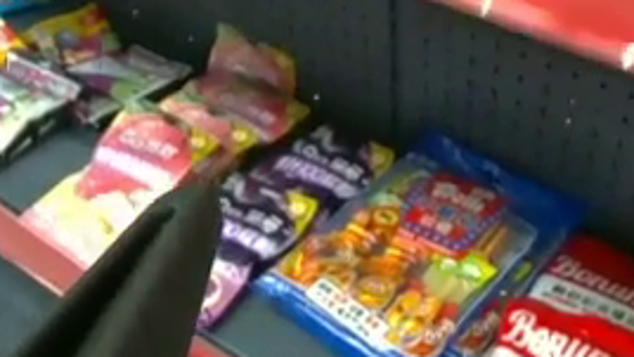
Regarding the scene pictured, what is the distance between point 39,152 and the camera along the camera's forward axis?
0.832 metres

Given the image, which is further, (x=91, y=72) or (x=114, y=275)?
(x=91, y=72)

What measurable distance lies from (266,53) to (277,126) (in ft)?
0.315

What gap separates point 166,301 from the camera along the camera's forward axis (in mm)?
111

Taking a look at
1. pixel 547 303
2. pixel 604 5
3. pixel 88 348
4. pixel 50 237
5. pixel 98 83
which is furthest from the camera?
pixel 98 83

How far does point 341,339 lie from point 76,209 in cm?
29.1

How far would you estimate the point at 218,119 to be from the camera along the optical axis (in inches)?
31.72

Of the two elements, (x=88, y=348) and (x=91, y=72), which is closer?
(x=88, y=348)

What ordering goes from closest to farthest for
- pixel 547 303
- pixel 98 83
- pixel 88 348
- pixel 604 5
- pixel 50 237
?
pixel 88 348 < pixel 604 5 < pixel 547 303 < pixel 50 237 < pixel 98 83

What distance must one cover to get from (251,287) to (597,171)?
1.012ft

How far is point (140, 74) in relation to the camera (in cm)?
91.9

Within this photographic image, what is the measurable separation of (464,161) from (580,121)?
0.388ft

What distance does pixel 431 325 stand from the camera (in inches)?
22.81

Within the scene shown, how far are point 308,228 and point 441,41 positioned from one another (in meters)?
0.202

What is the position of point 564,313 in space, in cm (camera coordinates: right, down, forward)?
(18.9, 10.3, 56.7)

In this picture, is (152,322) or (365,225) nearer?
(152,322)

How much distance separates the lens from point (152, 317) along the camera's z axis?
0.349 ft

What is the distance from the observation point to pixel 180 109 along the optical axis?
2.683 ft

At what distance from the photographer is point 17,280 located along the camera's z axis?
1.222 metres

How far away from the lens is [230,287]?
2.146ft

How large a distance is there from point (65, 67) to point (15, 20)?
0.488ft

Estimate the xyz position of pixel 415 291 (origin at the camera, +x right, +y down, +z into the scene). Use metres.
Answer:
(0.079, 0.090, 0.604)

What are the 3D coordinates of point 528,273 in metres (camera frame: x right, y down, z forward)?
(0.177, 0.080, 0.628)
